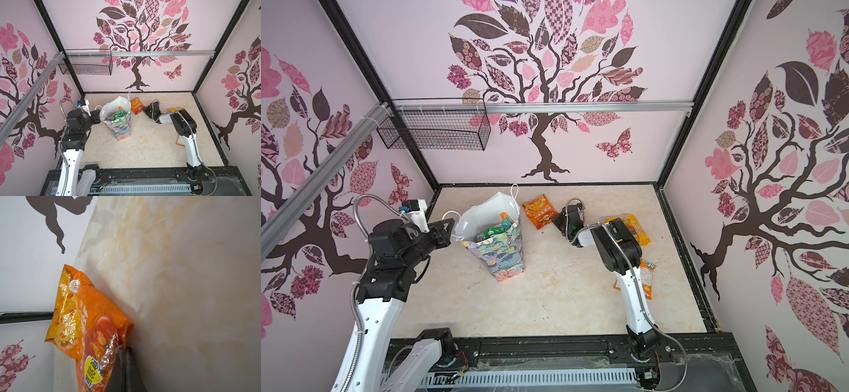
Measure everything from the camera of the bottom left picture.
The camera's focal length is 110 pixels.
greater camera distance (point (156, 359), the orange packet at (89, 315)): The orange packet at (89, 315).
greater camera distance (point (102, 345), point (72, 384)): Point (72, 384).
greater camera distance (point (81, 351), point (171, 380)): Point (81, 351).
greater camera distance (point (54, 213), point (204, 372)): Point (54, 213).
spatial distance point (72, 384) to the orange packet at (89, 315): 22.0 cm.
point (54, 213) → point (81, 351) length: 25.8 cm.
